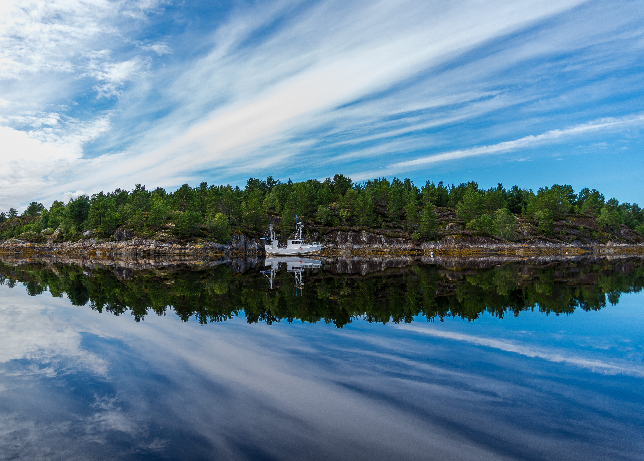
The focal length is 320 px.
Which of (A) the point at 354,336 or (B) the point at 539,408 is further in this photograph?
(A) the point at 354,336

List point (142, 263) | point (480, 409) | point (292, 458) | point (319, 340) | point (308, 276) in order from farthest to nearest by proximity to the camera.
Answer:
point (142, 263), point (308, 276), point (319, 340), point (480, 409), point (292, 458)

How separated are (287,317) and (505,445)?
1165 centimetres

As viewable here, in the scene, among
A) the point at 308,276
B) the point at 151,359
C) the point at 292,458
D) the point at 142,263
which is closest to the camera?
the point at 292,458

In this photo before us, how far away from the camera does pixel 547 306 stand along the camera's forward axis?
1842 cm

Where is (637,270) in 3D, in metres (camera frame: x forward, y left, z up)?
(41.78, -40.63, -5.09)

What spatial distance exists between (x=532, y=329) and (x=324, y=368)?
9.80m

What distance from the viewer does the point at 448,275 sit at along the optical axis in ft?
116

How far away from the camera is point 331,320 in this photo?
15.8 metres

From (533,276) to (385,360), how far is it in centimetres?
3021

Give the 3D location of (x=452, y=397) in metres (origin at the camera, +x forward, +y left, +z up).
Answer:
(7.88, -3.17, -4.05)

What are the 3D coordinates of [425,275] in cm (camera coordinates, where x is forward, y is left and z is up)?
(3584, -1144, -496)

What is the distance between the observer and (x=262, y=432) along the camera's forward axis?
648 centimetres

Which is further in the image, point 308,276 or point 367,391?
point 308,276

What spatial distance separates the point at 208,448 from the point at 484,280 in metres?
29.8

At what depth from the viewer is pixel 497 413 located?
7137 millimetres

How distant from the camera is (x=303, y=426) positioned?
6.68 metres

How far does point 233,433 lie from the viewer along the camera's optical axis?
254 inches

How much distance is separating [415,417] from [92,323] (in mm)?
14825

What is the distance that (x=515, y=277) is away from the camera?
107 ft

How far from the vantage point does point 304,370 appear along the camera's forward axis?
957 centimetres

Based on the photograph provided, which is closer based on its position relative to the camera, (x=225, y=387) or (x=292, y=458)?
(x=292, y=458)

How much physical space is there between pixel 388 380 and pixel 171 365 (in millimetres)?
6525
